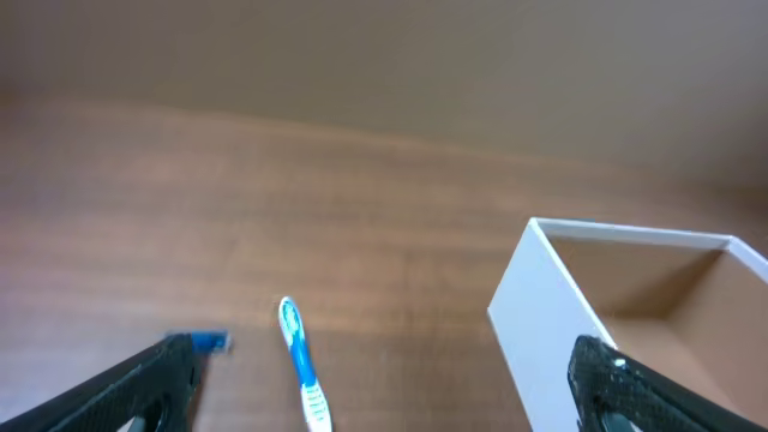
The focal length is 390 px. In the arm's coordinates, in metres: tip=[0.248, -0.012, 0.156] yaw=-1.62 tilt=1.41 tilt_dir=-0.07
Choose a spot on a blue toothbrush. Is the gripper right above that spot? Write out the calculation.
Blue toothbrush: at (292, 325)
Going straight down, the gripper lands: below the picture
Gap right in the picture ≈ -0.042 m
Gap up in the picture ≈ 0.129 m
Picture right, in the arm's axes = (cos(yaw), sin(yaw)) = (cos(-1.62), sin(-1.62)) = (-0.049, -0.999)
Picture up, in the arm's axes = (-sin(yaw), cos(yaw)) = (0.999, -0.049)
Move = gap right · picture right + gap up · picture up = -0.042 · (-0.049, -0.999) + 0.129 · (0.999, -0.049) = (0.131, 0.036) m
Target = tip + move = (0.248, -0.012) + (0.131, 0.036) = (0.379, 0.024) m
Distance to move = √(0.131² + 0.036²) = 0.136 m
Lined up (within 0.02 m)? 0.136 ≥ 0.02, so no
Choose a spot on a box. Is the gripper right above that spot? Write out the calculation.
Box: at (660, 289)
Going straight down, the gripper lands: below the picture
Gap right in the picture ≈ 0.273 m
Gap up in the picture ≈ 0.189 m
Picture right, in the arm's axes = (cos(yaw), sin(yaw)) = (cos(-1.62), sin(-1.62)) = (-0.049, -0.999)
Picture up, in the arm's axes = (-sin(yaw), cos(yaw)) = (0.999, -0.049)
Move = gap right · picture right + gap up · picture up = 0.273 · (-0.049, -0.999) + 0.189 · (0.999, -0.049) = (0.175, -0.282) m
Target = tip + move = (0.248, -0.012) + (0.175, -0.282) = (0.423, -0.294) m
Distance to move = √(0.175² + (-0.282)²) = 0.332 m
Lined up (within 0.02 m)? 0.332 ≥ 0.02, so no
